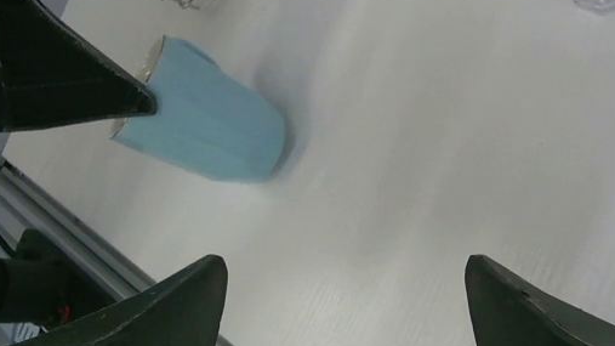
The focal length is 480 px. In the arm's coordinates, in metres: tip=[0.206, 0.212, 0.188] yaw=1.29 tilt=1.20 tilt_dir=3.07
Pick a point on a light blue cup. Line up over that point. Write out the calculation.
Light blue cup: at (212, 128)
Spot straight below the gripper: (480, 297)
Error right in the picture ≈ -0.159 m
Error up in the picture ≈ 0.117 m
Picture right, in the arm's axes = (cos(yaw), sin(yaw)) = (cos(1.29), sin(1.29)) = (0.277, 0.961)
Picture up, in the arm's axes = (-sin(yaw), cos(yaw)) = (-0.961, 0.277)
Move = error right · picture right + error up · picture up = -0.159 · (0.277, 0.961) + 0.117 · (-0.961, 0.277) = (-0.156, -0.120) m
New position = tip + move = (0.206, 0.212) + (-0.156, -0.120) = (0.050, 0.092) m
Length of the move = √((-0.156)² + (-0.120)²) = 0.197 m
Lined up before the move (within 0.02 m)? 0.197 ≥ 0.02, so no
